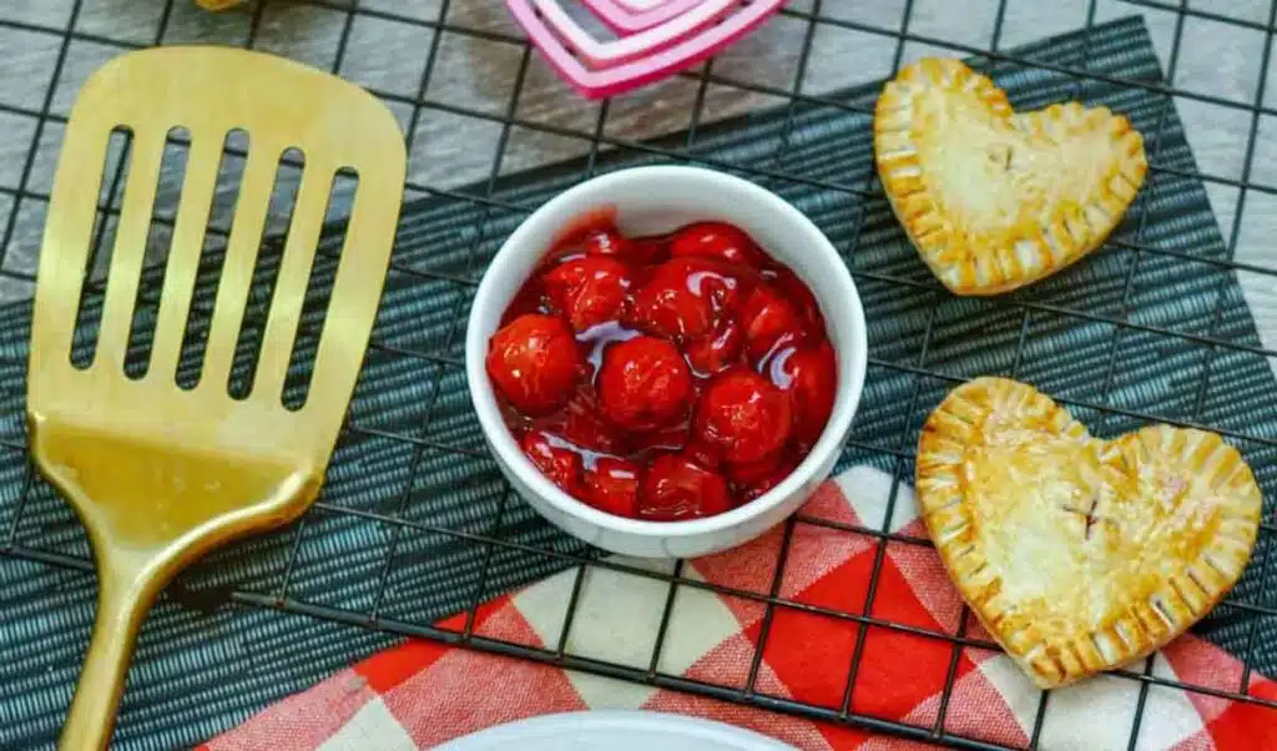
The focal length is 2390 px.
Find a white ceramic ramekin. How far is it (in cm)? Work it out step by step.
Location: (661, 216)
Edges: (635, 553), (703, 170)
Size in pixels = √((703 - 635)² + (553 - 170)²) = 389 px
Actual size ≈ 8.6 cm
Distance from the camera = focal length × actual size / size in pixels = 2390 × 8.6 / 389 = 52.8 cm
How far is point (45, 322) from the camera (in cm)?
55.7
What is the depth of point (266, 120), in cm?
56.1
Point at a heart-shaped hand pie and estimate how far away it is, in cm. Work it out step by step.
Location: (1080, 527)
Edges: (917, 470), (1236, 580)
Size in pixels = √((1236 - 917)² + (580 - 470)²) = 337 px
Actual size ≈ 7.7 cm
Distance from the camera = focal length × actual size / size in pixels = 2390 × 7.7 / 337 = 54.6 cm
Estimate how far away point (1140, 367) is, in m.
0.57
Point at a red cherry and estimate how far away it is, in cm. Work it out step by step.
Location: (685, 298)
Edges: (629, 321), (740, 276)
Size in pixels = √((740 - 629)² + (321 - 276)²) = 120 px
Actual size ≈ 2.6 cm
Distance from the camera = focal length × actual size / size in pixels = 2390 × 2.6 / 120 = 51.8 cm
